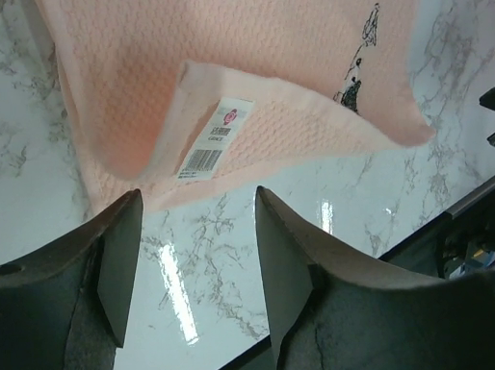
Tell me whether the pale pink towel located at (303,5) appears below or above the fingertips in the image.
The pale pink towel located at (303,5) appears above the fingertips in the image.
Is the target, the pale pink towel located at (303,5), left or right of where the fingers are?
Easy: right.
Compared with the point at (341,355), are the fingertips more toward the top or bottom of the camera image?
The fingertips are nearer the top of the camera image than the point at (341,355).
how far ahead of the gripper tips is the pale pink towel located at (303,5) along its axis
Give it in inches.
About 5.1 inches, forward only.
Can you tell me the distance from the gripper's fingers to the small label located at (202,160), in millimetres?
The gap is 54 millimetres.
